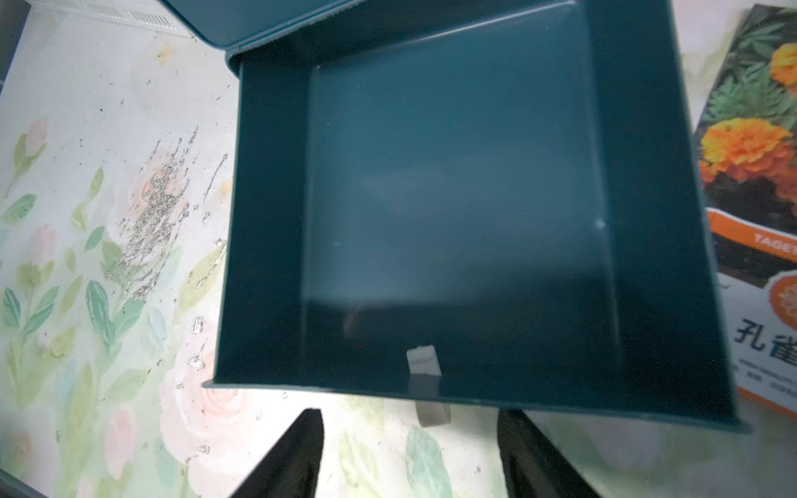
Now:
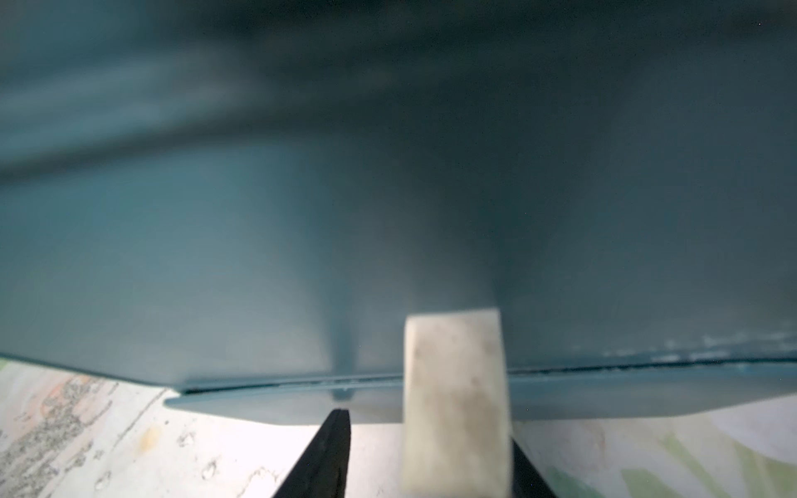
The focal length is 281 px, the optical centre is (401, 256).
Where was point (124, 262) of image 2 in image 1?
out of view
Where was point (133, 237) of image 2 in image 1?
out of view
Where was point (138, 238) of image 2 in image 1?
out of view
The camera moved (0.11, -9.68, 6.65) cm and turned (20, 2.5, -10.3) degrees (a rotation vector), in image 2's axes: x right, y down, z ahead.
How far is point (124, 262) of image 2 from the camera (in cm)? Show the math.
Same point in image 1: out of view, so can't triangulate
Depth by eye ~ 4.2 cm
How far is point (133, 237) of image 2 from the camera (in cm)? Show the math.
Same point in image 1: out of view, so can't triangulate
Depth by eye ~ 3.8 cm
